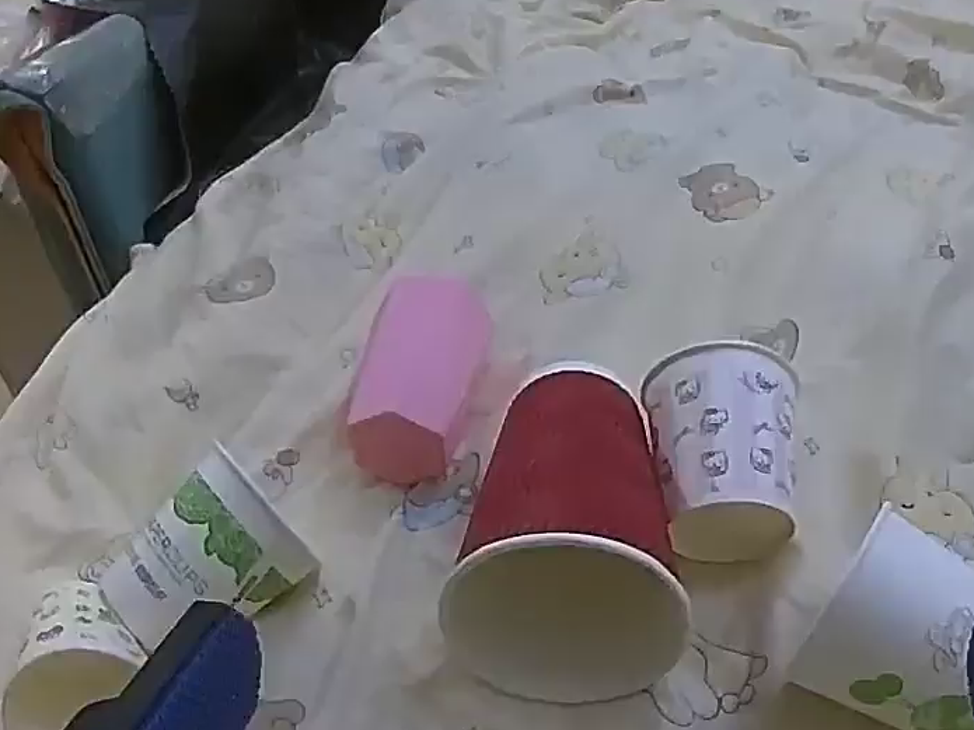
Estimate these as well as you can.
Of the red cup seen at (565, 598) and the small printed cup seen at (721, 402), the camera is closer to the red cup.
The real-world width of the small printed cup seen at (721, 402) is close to 5.4 centimetres.
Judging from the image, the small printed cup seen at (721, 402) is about 8.9 centimetres long.
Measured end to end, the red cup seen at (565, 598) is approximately 12.4 centimetres.
